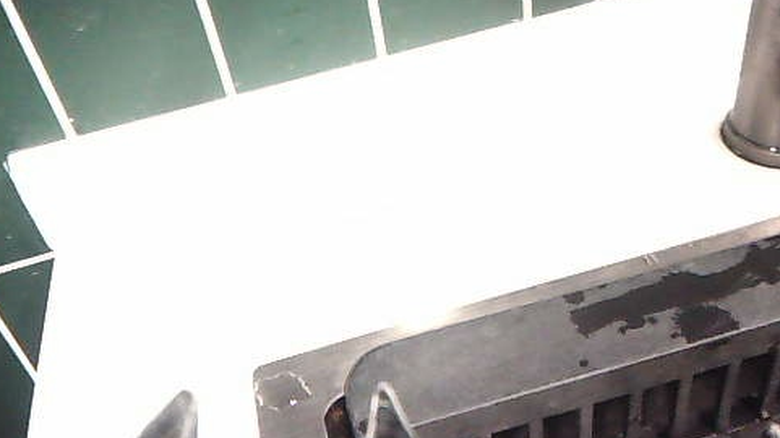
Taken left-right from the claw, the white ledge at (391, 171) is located 1 inch right.
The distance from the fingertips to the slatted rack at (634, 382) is 9 inches.
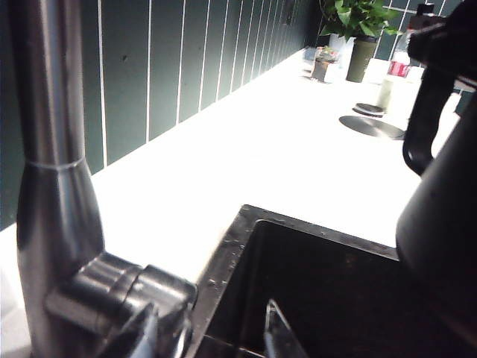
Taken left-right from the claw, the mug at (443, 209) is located 3 inches right.
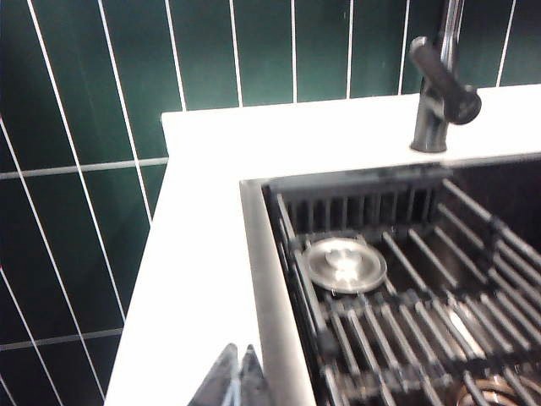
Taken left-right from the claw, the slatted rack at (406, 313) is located 5 inches right.
